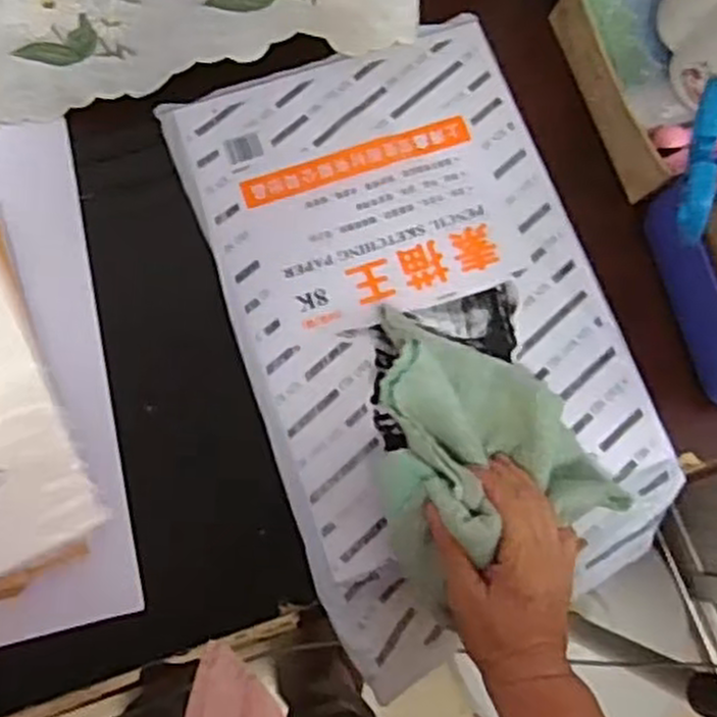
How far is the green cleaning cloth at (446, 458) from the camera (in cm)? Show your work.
Edge pixels: (381, 320), (499, 548)
Real size ≈ 17.3 cm
Size in pixels = √((499 − 381)² + (548 − 320)²) = 257 px
Focal length ≈ 800 px
Depth = focal length × real size ÷ size in pixels = 800 × 17.3 ÷ 257 = 53.9 cm
